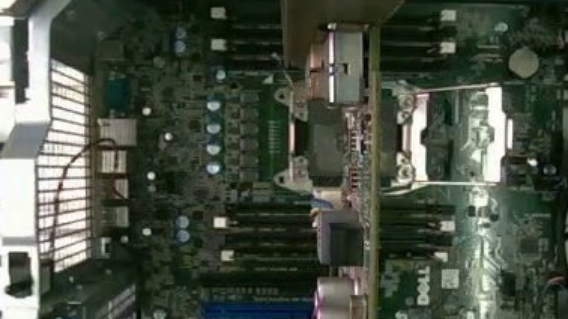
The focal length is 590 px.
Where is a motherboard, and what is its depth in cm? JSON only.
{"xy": [232, 169], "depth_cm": 39.7}
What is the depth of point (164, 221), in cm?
39.9
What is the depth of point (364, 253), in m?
0.13
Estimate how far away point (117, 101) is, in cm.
38.7
